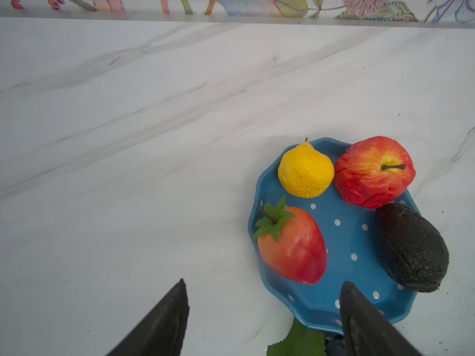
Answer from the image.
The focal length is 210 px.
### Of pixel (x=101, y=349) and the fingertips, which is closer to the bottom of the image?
Pixel (x=101, y=349) is closer to the bottom edge than the fingertips.

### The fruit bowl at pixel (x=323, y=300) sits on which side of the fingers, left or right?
I'm going with right.

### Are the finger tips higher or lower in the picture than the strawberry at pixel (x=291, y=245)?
The finger tips are lower in the picture.

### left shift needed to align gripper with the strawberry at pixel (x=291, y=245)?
no

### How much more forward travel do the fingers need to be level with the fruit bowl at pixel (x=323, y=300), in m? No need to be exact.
Roughly 0.07 m ahead of the tips.

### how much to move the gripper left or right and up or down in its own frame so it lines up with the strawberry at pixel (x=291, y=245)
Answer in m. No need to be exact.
Move 0.02 m to the right and 0.04 m down.

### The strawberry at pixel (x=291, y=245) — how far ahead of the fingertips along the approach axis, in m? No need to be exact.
Close to 0.07 m.

